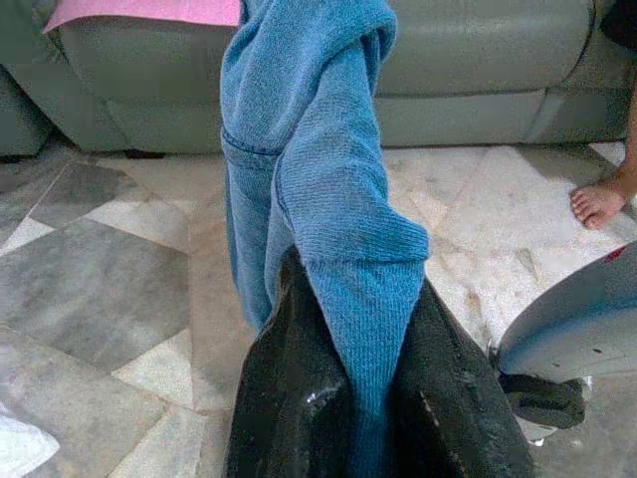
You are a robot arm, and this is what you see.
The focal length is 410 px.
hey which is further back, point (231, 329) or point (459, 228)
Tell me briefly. Point (459, 228), it's more distant.
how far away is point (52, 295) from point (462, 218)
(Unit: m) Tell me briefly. Estimated: 0.979 meters.
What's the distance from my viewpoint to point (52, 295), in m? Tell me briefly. It's about 0.871 meters away.
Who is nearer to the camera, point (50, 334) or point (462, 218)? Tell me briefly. Point (50, 334) is in front.
